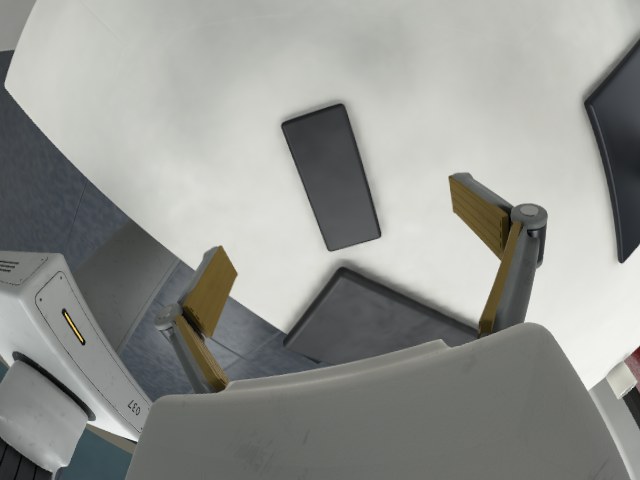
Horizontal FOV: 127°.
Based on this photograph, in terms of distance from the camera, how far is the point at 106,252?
44.7 centimetres

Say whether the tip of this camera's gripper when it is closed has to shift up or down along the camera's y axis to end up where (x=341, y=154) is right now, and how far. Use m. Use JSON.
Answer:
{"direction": "up", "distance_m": 0.063}

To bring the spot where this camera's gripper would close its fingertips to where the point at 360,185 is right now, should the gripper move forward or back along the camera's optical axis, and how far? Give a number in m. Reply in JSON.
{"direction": "forward", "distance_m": 0.072}

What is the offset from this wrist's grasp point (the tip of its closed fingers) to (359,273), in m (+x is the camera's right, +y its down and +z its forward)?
(0.031, 0.042, 0.122)

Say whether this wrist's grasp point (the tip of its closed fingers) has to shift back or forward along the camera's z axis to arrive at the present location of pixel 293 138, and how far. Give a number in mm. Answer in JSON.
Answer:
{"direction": "forward", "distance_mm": 52}

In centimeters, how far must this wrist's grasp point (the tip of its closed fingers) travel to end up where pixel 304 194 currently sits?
9.4

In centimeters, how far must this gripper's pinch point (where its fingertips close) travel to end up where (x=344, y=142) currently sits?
9.0

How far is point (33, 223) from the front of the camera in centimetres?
110.1

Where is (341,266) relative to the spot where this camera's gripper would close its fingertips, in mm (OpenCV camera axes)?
(12, 35, 123)

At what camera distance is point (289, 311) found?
0.328m

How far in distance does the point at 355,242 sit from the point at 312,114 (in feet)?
0.405

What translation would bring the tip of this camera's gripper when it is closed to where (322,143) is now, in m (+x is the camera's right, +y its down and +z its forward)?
(-0.008, -0.071, 0.054)

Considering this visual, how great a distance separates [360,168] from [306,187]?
4.9cm

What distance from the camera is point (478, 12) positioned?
0.167 m

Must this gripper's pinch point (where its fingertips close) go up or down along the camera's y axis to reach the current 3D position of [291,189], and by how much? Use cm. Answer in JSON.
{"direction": "up", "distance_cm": 3.7}

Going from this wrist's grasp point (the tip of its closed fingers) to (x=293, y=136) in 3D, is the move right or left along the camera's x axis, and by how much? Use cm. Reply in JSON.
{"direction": "left", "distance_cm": 3.1}

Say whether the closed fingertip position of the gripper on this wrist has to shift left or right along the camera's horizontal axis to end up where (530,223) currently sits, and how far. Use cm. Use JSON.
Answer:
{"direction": "right", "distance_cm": 7.3}

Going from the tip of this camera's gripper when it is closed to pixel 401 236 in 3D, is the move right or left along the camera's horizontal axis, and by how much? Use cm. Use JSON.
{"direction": "right", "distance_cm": 7.1}

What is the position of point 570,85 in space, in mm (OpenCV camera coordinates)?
(259, -160, 187)
